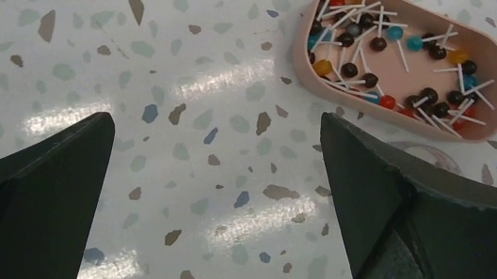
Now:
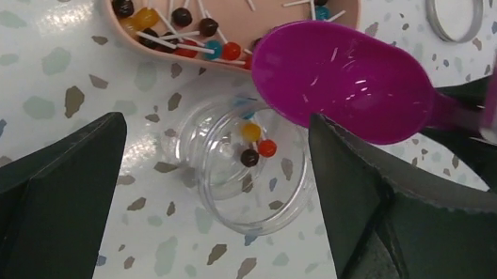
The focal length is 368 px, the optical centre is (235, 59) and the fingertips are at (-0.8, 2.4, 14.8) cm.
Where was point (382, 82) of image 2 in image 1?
out of view
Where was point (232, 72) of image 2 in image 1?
[385, 121]
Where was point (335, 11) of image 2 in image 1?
[483, 80]
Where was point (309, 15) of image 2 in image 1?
[457, 82]
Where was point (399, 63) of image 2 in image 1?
out of view
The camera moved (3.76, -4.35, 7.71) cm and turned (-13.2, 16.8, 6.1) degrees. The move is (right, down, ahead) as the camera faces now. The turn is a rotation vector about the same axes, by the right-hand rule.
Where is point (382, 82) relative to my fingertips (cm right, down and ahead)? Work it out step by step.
Same point in image 1: out of view, so can't triangulate
Estimated depth ≈ 22.5 cm
Right of the camera = (x - centre x) × depth / focal length = (382 - 235) × 22.5 / 368 = 9.0 cm
Down from the camera = (y - centre y) × depth / focal length = (82 - 59) × 22.5 / 368 = 1.4 cm
From the fingertips = (right, down, depth) - fingertips = (9.0, 1.4, 22.5) - (-0.8, 2.4, 14.8) = (9.8, -1.0, 7.7) cm
Is that point where the fingertips would close? no
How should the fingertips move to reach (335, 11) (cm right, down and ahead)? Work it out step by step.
Same point in image 1: (483, 80)
Lens distortion: small
With the camera's turn undone = (483, 80) rotated by (13.2, -16.8, -6.1) degrees = (348, -21)
Shift in y = -21 - 11 = -32 px
Pixels from centre = -21 - 59 = -80 px
Depth = (focal length × move down - pixels from centre × move ahead) / shift = (368 × (-4.35) - (-80) × 7.71) / (-32) = (-1600.8 - (-616.8)) / (-32) = -984 / (-32) = 30.8 cm
Right of the camera = (x - centre x) × depth / focal length = (335 - 235) × 30.8 / 368 = 8.4 cm
Down from the camera = (y - centre y) × depth / focal length = (11 - 59) × 30.8 / 368 = -4.0 cm
From the fingertips = (right, down, depth) - fingertips = (8.4, -4.0, 30.8) - (-0.8, 2.4, 14.8) = (9.2, -6.4, 16.0) cm
Is that point where the fingertips would close? no
